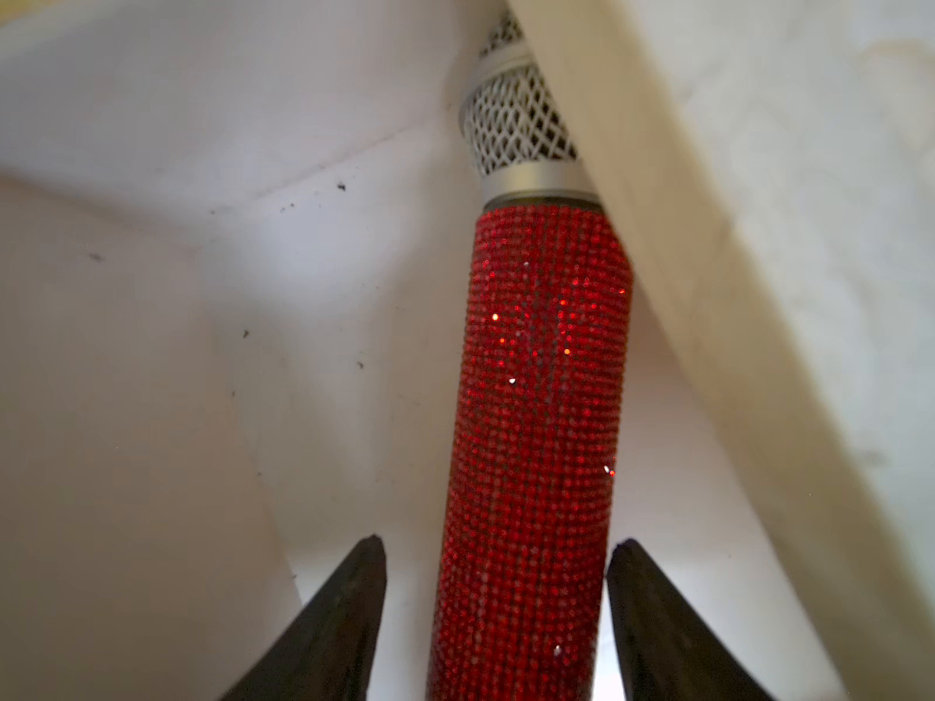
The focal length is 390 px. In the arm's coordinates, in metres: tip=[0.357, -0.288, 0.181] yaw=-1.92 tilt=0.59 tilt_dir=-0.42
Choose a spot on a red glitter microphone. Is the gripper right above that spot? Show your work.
Red glitter microphone: pixel (519, 587)
Spot straight below the gripper: (490, 561)
Offset right in the picture ≈ 0.005 m
Offset up in the picture ≈ 0.002 m
Picture right, in the arm's axes = (cos(yaw), sin(yaw)) = (cos(-1.92), sin(-1.92)) = (-0.342, -0.940)
Picture up, in the arm's axes = (-sin(yaw), cos(yaw)) = (0.940, -0.342)
Move = offset right * picture right + offset up * picture up = 0.005 * (-0.342, -0.940) + 0.002 * (0.940, -0.342) = (0.000, -0.005) m
Goal = tip + move = (0.357, -0.288) + (0.000, -0.005) = (0.357, -0.293) m
Distance to move = sqrt(0.000^2 + (-0.005)^2) = 0.005 m
Lined up (within 0.02 m)? 0.005 < 0.02, so yes
